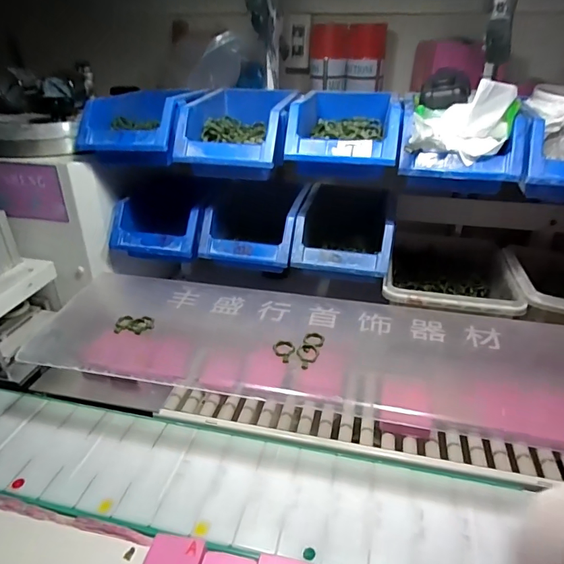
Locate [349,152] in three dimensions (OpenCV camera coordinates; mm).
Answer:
(74, -141, 473)

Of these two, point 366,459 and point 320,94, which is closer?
point 366,459

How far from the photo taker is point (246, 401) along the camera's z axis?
528 millimetres

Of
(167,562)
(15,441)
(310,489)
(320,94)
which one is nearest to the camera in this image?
(167,562)

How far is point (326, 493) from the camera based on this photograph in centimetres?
41.0

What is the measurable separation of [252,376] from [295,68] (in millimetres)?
567

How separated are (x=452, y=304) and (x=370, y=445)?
7.27 inches

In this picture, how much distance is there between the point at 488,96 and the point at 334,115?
8.81 inches

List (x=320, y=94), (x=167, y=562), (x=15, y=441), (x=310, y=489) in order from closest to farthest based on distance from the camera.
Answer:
(x=167, y=562)
(x=310, y=489)
(x=15, y=441)
(x=320, y=94)

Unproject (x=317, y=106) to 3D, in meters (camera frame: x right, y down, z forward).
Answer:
(0.049, -0.243, 0.603)

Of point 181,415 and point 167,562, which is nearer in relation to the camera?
point 167,562

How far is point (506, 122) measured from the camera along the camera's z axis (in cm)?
44.7

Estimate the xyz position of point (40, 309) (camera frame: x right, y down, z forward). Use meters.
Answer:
(-0.354, 0.040, 0.636)

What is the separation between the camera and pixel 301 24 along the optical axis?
30.04 inches

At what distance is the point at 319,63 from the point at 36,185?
489 millimetres

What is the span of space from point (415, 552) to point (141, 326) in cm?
33.9

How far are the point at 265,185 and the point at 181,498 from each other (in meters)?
0.450

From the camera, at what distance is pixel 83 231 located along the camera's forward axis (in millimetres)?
590

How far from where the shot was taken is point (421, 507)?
397mm

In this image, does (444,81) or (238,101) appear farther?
(238,101)

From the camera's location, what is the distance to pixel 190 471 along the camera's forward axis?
0.431 m

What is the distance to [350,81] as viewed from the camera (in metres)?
0.752

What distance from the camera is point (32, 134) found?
1.845 ft
